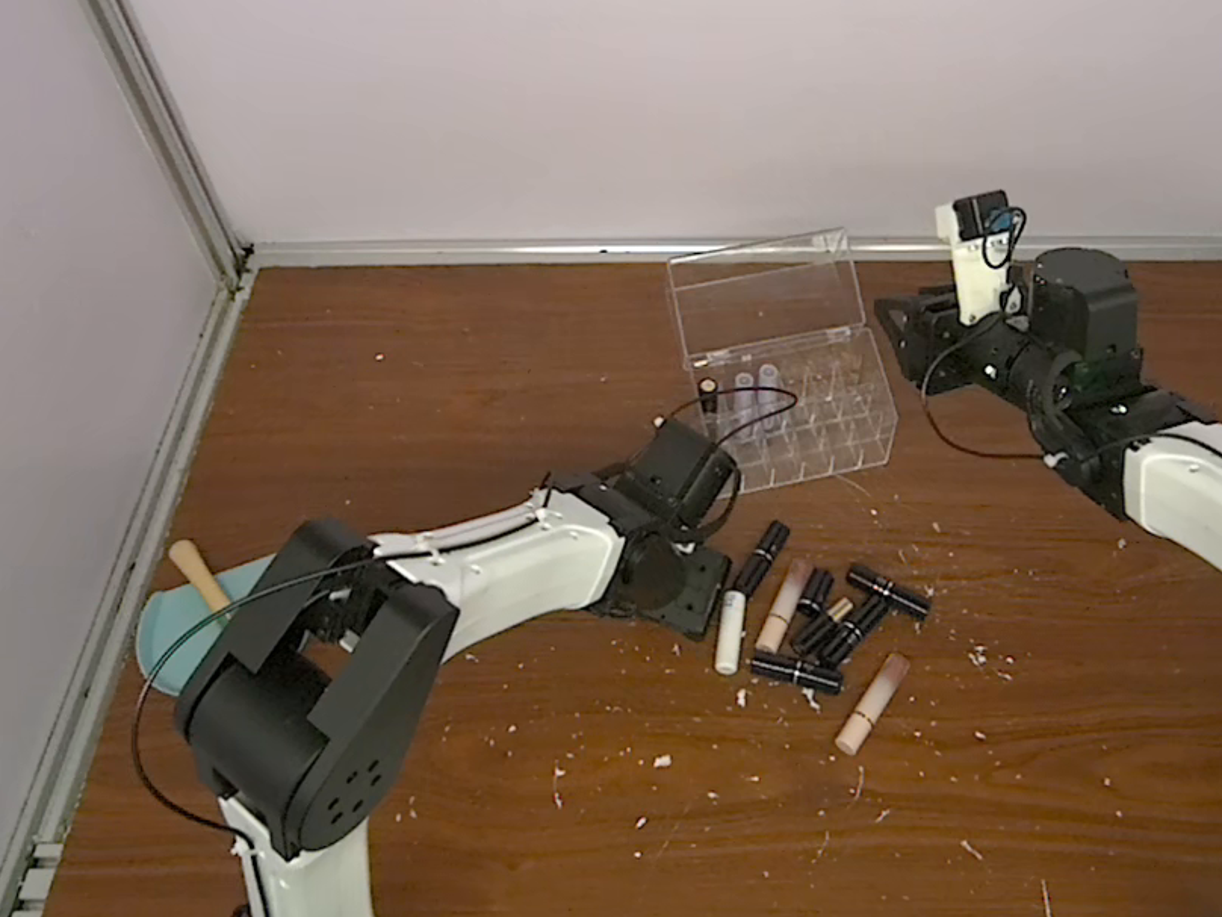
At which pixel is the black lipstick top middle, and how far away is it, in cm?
(775, 537), 98.7 cm
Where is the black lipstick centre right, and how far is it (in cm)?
(834, 652), 91.7 cm
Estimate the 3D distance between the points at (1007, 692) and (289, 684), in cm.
62.0
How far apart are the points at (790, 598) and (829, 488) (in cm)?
13.3
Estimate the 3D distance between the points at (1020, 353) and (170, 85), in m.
0.875
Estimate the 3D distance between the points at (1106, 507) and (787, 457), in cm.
40.2
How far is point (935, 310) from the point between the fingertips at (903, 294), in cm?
10.6
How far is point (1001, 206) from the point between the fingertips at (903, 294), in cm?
13.9
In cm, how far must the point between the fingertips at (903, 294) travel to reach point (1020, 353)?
15.3
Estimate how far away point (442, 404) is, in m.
1.110
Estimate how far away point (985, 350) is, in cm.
78.2
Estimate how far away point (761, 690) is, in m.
0.910
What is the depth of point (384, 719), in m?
0.492
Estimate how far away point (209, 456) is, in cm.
109.1
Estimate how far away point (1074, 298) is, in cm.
68.4
